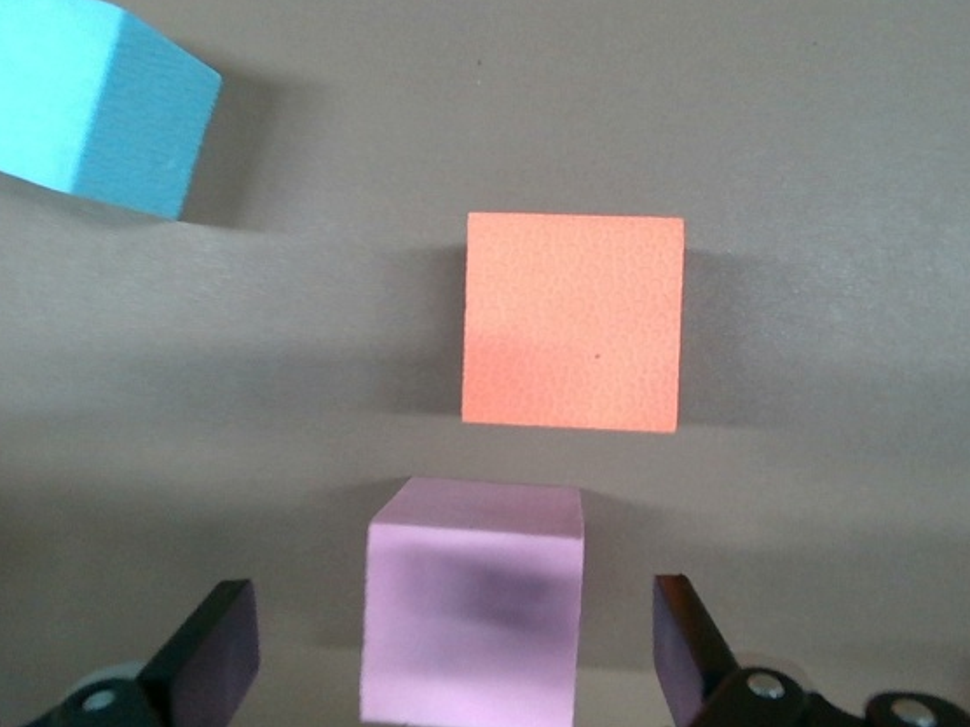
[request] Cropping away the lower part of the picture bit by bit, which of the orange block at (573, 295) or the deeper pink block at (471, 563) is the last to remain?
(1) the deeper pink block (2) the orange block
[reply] (2) the orange block
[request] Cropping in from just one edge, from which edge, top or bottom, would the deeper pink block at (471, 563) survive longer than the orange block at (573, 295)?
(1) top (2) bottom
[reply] (1) top
